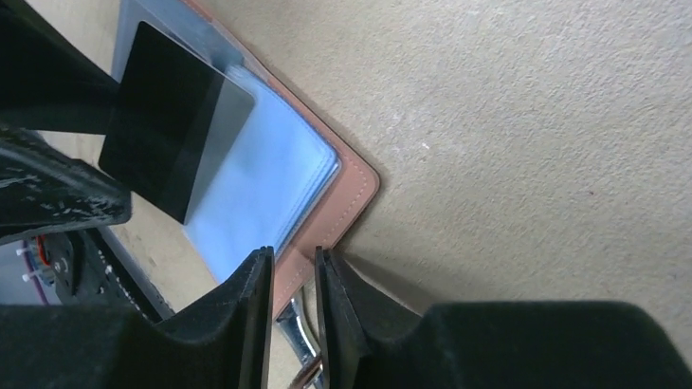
| sideways offset of the wallet @ (336, 209) from fingertips | right: 0.6 in |
| forward TCP travel left to the wallet @ (336, 209) | 0.7 in |
